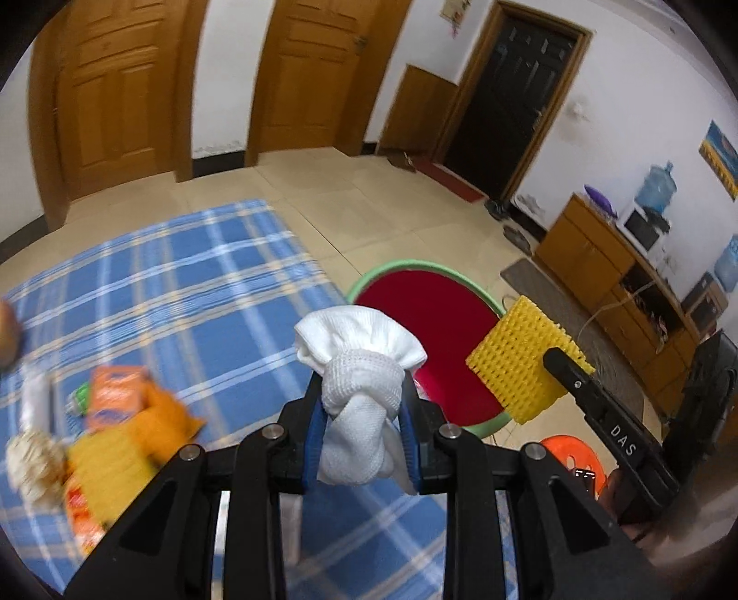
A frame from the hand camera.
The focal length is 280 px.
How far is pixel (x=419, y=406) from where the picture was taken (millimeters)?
About 93 millimeters.
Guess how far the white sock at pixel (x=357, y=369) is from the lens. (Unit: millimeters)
About 95 millimeters.
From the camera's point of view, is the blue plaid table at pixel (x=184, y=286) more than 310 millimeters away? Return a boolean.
False
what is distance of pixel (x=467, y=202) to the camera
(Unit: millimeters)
About 2099 millimeters.
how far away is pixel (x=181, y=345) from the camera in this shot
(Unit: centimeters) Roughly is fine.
About 20 centimeters.
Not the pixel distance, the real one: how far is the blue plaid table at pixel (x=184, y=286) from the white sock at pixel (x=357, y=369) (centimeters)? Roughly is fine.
About 24 centimeters.
